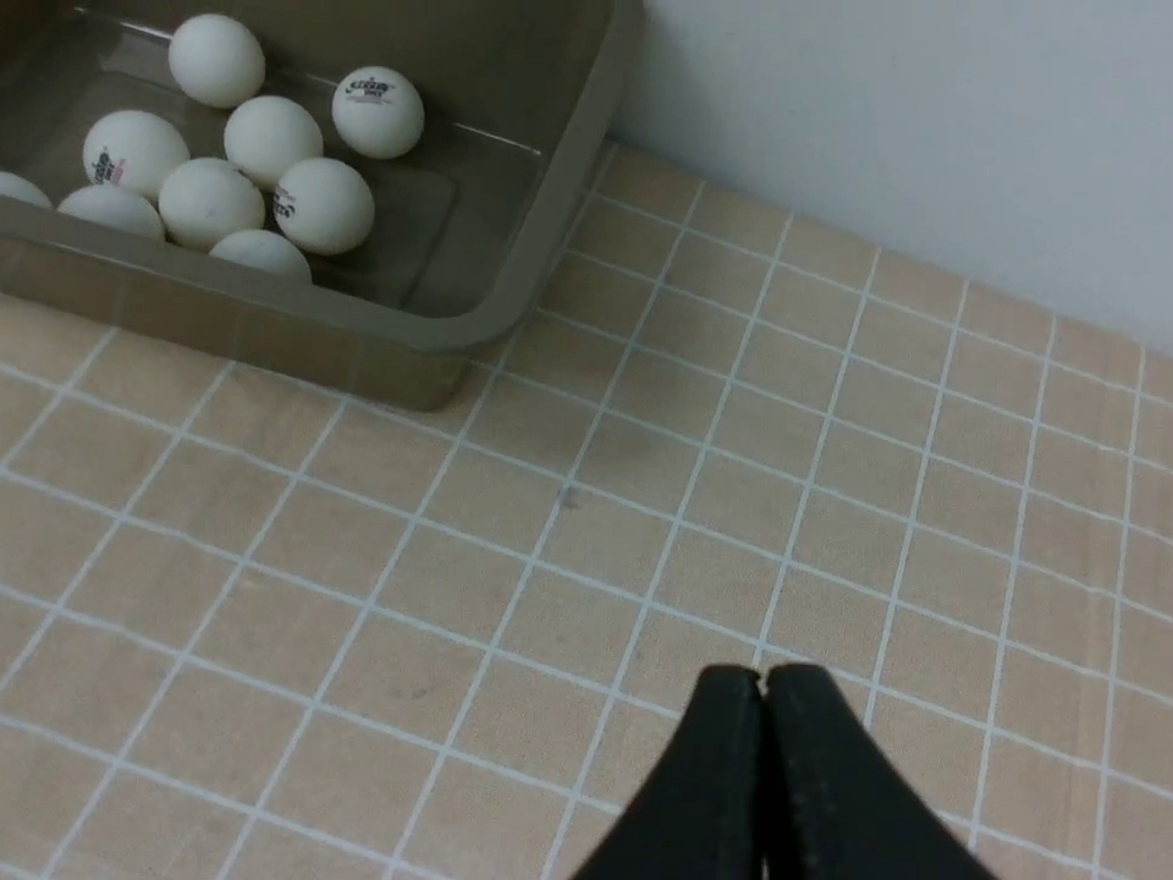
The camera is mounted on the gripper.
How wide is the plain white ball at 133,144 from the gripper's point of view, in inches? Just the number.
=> 1.5
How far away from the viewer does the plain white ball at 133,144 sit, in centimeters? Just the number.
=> 44.7
